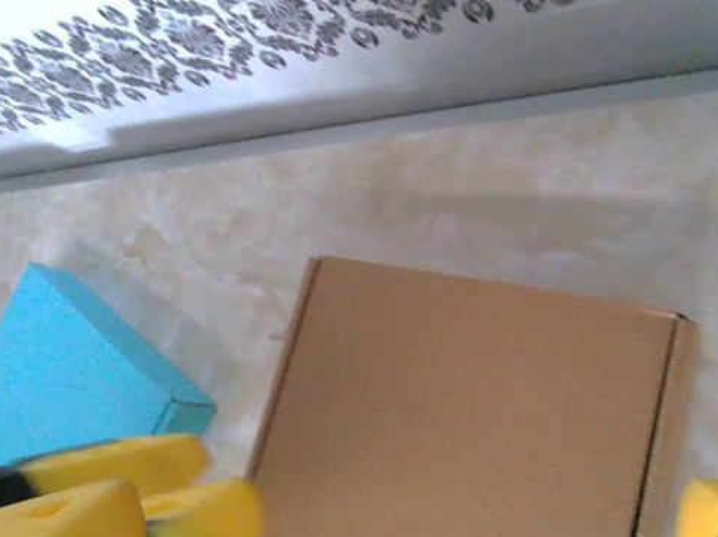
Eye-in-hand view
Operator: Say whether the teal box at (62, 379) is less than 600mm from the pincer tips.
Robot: Yes
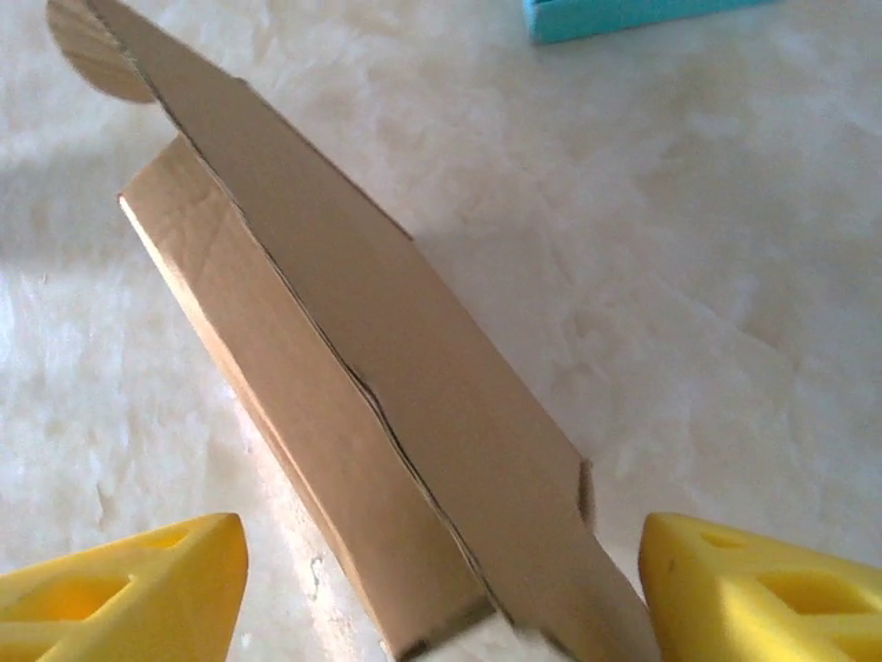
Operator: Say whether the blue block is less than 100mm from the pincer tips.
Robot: No
